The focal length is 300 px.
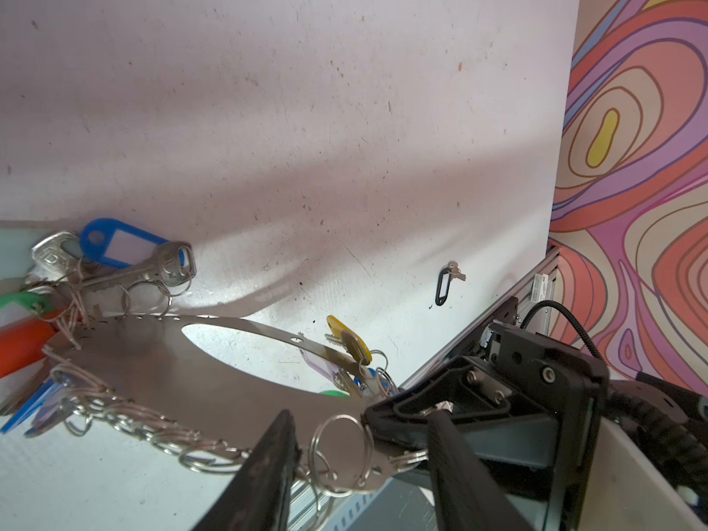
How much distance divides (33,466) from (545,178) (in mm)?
649

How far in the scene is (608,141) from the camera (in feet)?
1.696

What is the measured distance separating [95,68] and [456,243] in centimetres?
34.9

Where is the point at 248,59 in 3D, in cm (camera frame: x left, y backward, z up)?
(6.4, -18.0, 11.7)

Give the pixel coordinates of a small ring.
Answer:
(339, 444)

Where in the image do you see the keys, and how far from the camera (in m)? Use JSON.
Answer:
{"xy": [445, 285], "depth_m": 0.380}

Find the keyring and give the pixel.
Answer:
(155, 367)

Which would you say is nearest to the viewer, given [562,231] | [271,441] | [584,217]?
[271,441]

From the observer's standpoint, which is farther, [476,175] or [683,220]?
[683,220]

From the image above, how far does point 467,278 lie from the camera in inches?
16.21

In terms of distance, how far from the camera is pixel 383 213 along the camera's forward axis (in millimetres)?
282

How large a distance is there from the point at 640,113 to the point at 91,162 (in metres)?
0.711

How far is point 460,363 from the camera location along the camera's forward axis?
6.74 inches

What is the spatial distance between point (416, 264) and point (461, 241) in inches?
3.44

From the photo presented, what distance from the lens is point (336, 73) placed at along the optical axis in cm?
21.8

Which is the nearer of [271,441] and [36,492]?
[271,441]

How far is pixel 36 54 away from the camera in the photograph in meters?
0.130

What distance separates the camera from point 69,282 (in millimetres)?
153

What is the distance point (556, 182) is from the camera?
605mm

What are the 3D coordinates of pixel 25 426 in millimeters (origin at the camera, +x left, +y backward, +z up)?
(167, -159, -77)
